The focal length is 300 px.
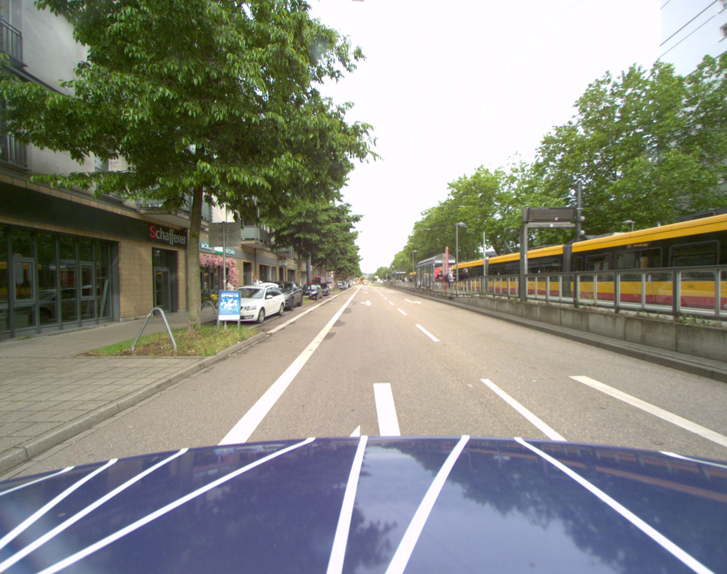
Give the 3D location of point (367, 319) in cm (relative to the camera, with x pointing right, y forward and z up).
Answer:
(15, 1309, -143)

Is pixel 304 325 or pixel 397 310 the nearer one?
pixel 304 325

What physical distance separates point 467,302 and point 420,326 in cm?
590

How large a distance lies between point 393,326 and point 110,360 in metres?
7.93

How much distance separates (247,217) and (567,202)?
35558 millimetres

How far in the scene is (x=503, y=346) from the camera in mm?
7166

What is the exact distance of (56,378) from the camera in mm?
5179

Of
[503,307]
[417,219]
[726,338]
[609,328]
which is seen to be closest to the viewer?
[726,338]

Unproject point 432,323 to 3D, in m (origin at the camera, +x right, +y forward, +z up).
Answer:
(2.60, 11.28, -1.38)

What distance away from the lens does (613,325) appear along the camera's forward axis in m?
6.31

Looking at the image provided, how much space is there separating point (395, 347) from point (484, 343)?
2.26m

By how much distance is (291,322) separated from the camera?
42.9 ft

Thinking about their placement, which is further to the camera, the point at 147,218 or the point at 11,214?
the point at 147,218

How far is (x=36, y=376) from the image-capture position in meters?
5.32

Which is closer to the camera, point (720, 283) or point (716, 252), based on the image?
point (720, 283)

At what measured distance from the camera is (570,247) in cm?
1641

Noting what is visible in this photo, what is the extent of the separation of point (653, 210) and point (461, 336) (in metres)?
29.6

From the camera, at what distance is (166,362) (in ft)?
20.3

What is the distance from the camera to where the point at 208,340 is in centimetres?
783

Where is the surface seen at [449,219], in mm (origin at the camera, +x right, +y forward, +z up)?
(15515, 54101, 12268)

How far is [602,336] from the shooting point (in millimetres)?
6659

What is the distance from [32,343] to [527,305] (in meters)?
14.4

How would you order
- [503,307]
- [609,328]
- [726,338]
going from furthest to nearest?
[503,307] > [609,328] > [726,338]
